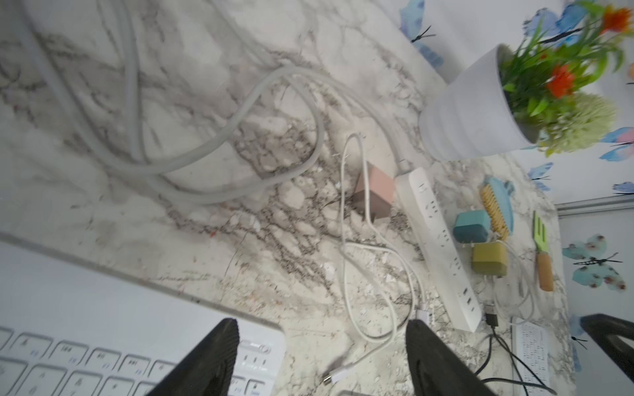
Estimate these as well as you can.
<question>Determine if the end effector, advanced 40 cm along its pointing direction, would still be short of the white power strip @ (414, 186). Format: JSON</question>
<answer>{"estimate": false}</answer>
<question>Which is closer to the hand's fingertips, the slim white rectangular wireless keyboard @ (97, 334) or the teal charger @ (472, 228)? Format: JSON</question>
<answer>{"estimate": "slim white rectangular wireless keyboard"}</answer>
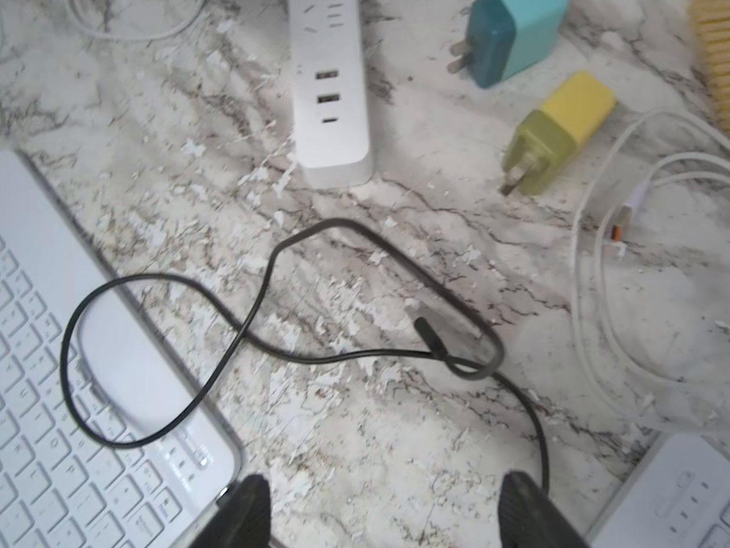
<question>Determine if the end effector, advanced 33 cm along its pointing direction, would still be short of the power strip @ (326, 50). Format: JSON</question>
<answer>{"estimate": false}</answer>
